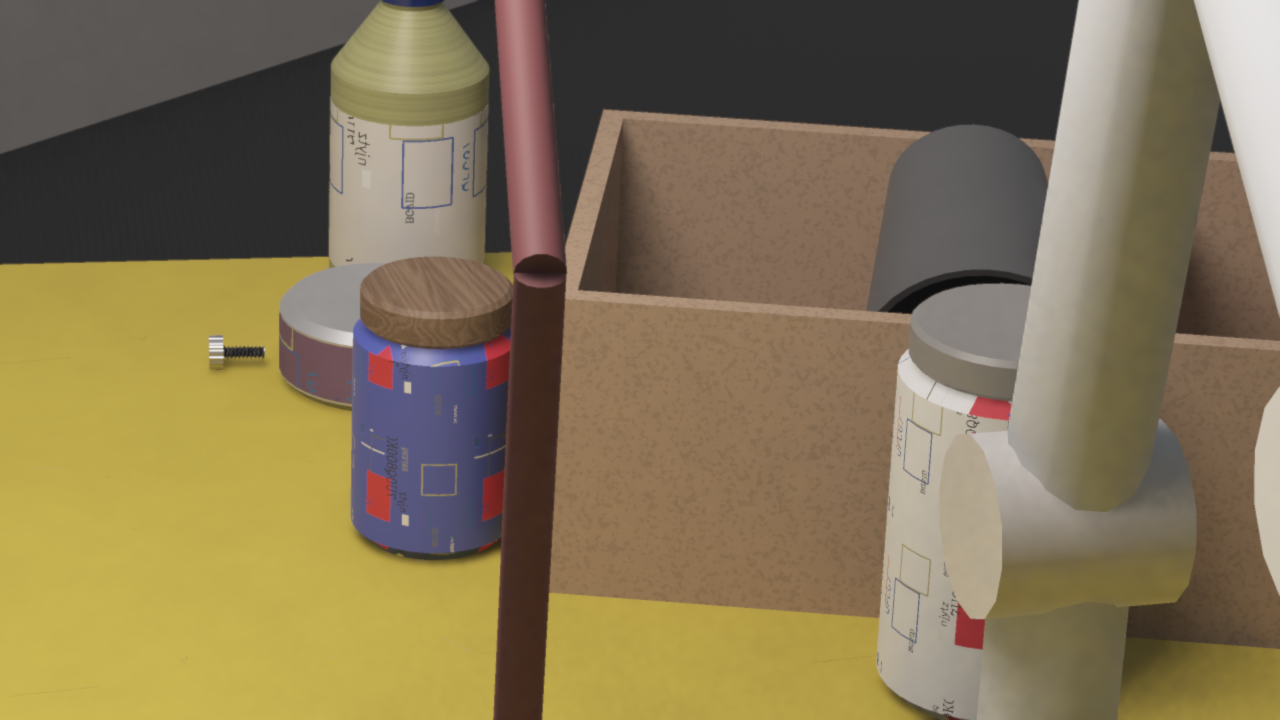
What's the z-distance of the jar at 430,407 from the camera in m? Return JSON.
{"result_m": 1.50}
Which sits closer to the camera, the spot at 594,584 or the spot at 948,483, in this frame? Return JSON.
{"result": "spot at 948,483"}
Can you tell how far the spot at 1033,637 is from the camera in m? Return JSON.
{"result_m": 1.26}
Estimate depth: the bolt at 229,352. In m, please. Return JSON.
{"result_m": 1.68}
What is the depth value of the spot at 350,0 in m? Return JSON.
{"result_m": 4.82}
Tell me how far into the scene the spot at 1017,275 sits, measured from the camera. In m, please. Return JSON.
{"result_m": 1.49}
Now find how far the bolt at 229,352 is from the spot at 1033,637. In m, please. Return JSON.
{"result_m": 0.52}
